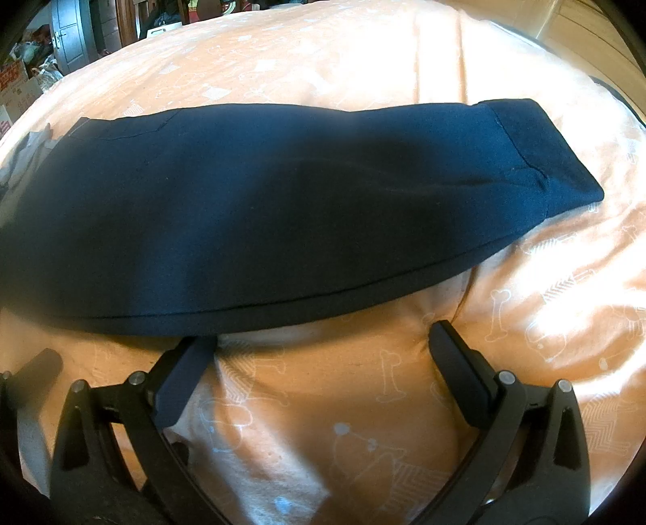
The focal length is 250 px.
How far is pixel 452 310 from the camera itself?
95mm

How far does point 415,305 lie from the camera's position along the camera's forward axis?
3.91 inches

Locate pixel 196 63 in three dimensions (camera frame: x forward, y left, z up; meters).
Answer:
(0.288, 0.209, 0.330)

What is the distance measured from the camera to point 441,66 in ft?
0.67

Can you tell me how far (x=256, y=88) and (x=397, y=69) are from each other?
0.17 metres

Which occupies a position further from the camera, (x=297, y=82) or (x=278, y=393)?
(x=297, y=82)

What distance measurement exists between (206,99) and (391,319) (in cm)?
26.5

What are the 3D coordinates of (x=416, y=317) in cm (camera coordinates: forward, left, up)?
(9.5, -4.1, -2.6)

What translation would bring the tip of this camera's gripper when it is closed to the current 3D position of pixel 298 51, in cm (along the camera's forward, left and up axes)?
(14.4, 2.9, 33.9)

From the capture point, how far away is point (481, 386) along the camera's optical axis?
54mm

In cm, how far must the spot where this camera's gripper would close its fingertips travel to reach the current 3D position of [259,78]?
27.2

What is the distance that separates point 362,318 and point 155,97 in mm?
362

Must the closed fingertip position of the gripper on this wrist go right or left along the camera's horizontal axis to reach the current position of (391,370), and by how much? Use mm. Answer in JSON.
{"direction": "right", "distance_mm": 27}

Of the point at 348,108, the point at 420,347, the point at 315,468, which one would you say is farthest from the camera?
the point at 348,108

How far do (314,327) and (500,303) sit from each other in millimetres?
89

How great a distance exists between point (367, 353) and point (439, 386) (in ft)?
0.11

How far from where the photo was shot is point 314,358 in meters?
0.09

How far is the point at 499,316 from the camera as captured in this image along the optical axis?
0.09 metres

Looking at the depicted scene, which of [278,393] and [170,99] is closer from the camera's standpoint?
[278,393]

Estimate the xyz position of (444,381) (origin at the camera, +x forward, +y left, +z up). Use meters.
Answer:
(0.081, -0.051, -0.051)

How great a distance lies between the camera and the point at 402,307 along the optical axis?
99 millimetres

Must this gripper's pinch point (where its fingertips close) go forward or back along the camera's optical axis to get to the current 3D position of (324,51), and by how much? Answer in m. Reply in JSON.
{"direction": "forward", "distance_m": 0.139}

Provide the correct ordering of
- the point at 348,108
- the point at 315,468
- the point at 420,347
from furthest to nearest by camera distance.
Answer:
the point at 348,108, the point at 420,347, the point at 315,468

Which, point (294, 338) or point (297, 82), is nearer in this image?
point (294, 338)

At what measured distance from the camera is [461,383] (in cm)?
6.4

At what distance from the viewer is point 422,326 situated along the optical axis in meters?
0.09
